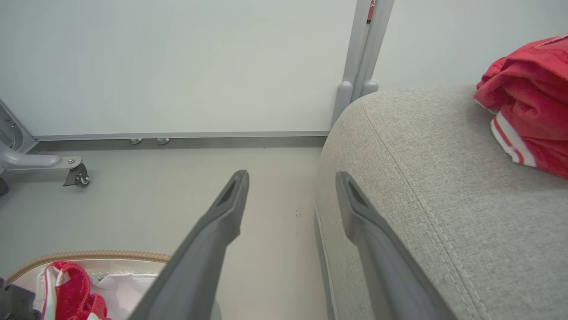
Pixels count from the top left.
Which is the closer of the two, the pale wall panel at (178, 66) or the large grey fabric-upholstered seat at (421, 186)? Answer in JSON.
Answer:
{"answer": "large grey fabric-upholstered seat"}
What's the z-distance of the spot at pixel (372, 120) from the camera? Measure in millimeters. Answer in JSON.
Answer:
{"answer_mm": 289}
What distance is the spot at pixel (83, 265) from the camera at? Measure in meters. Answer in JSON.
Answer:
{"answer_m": 0.347}
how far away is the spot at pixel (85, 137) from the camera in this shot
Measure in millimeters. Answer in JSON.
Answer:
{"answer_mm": 710}
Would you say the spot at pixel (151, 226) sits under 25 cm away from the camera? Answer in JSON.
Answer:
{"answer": false}
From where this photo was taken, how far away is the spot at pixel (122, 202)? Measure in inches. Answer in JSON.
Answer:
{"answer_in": 24.3}
